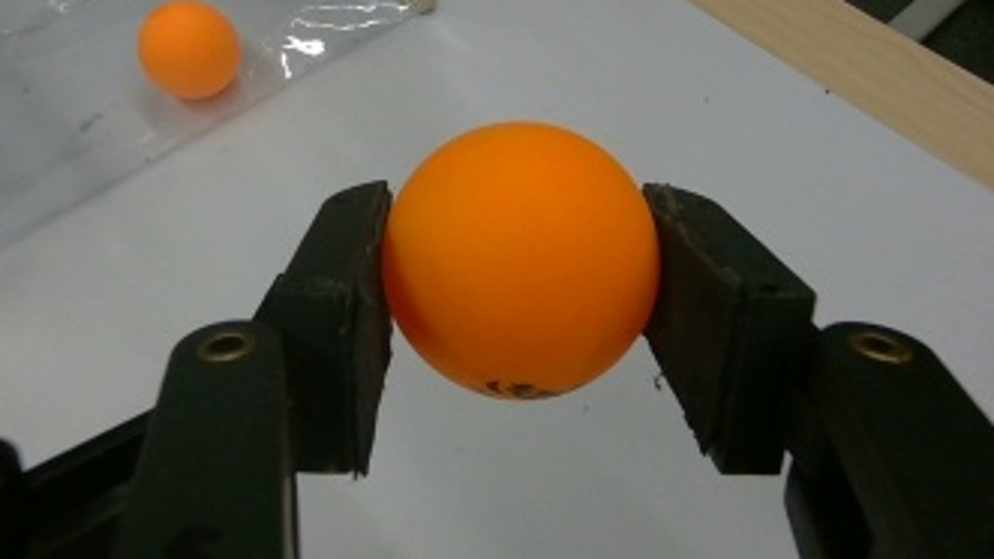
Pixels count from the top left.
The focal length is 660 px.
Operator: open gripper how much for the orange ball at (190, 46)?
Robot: It measures about 3.8cm.
